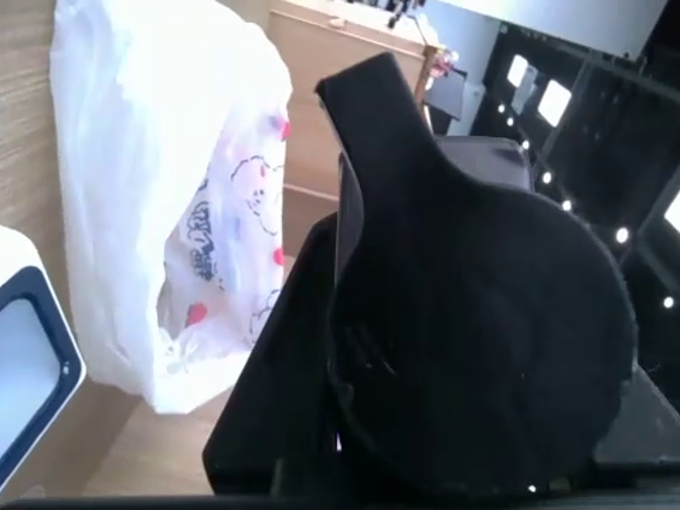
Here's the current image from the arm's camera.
what depth is the spot at (244, 257) at
Give it in inches.
18.8

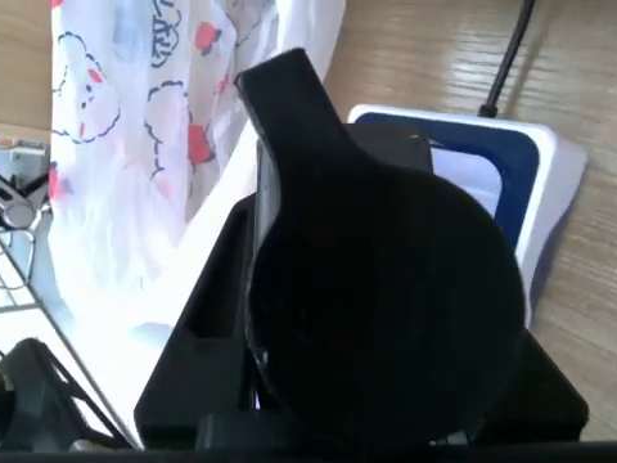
what depth is the spot at (28, 163) at
Give it in inches.
87.7

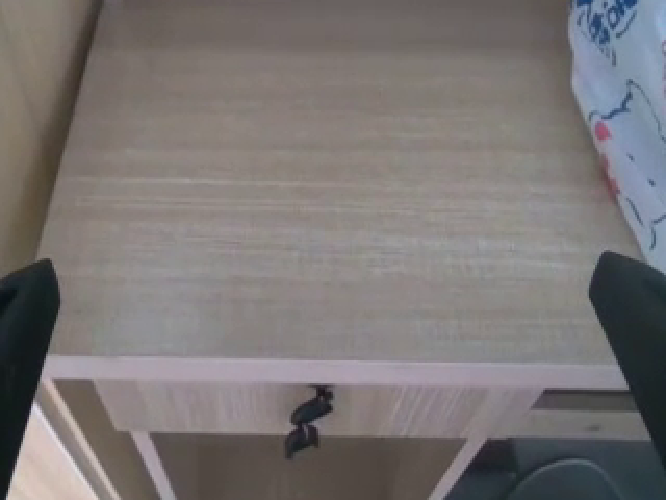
what depth is the spot at (292, 380) at
Give it in inches.
14.5

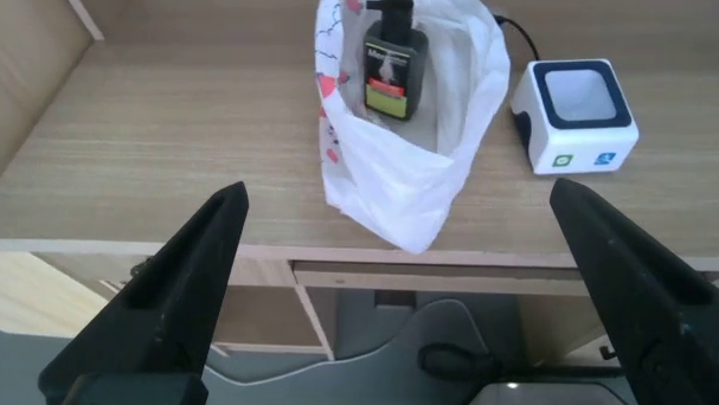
what depth is the spot at (120, 192) at
Give it in inches.
15.5

